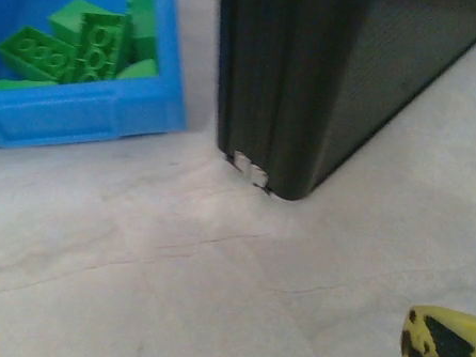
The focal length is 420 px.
Teleop question: on the wrist feed, do I drive up or down to aim at the green legos seen at (x=89, y=44)?
A) up
B) down
Answer: A) up
Quick one: lateral offset from the jaws to the green legos seen at (x=89, y=44)?
A) right by 7cm
B) left by 7cm
Answer: B) left by 7cm
Please estimate the fingertips' distance from the blue bin seen at (x=44, y=114).
A) 2cm
B) 9cm
C) 18cm
D) 4cm
Answer: C) 18cm
Depth estimate for the green legos seen at (x=89, y=44), please.
A) 29cm
B) 47cm
Answer: A) 29cm
